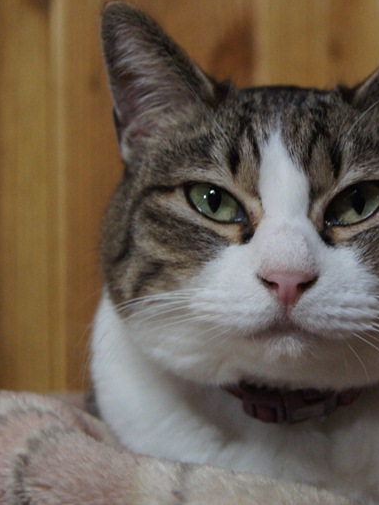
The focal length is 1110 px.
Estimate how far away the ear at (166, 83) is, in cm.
38.5
